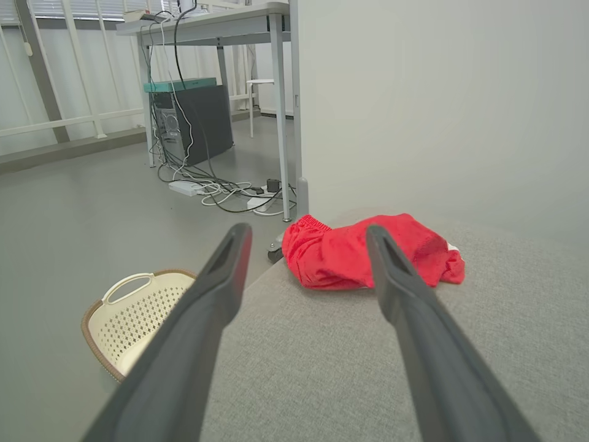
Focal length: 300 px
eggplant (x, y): Not found
basket pixel: (135, 318)
which farther the surface at (4, 151) or the surface at (177, 370): The surface at (4, 151)
garment in view: Yes
depth at the surface at (42, 356): 82.6 centimeters
